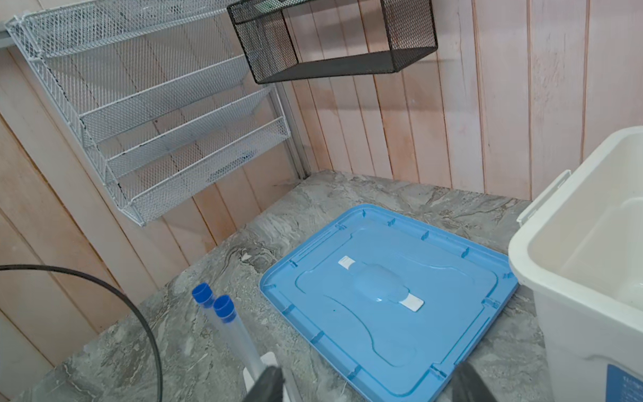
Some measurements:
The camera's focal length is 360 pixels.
The image puts point (486, 8) at a depth of 18.1 inches.
The estimated depth of point (446, 151) from the camera is 24.3 inches.
In the depth comparison of point (42, 275) and point (289, 148), the closer one is point (42, 275).
For point (77, 256) versus point (544, 387), closer to the camera is point (544, 387).
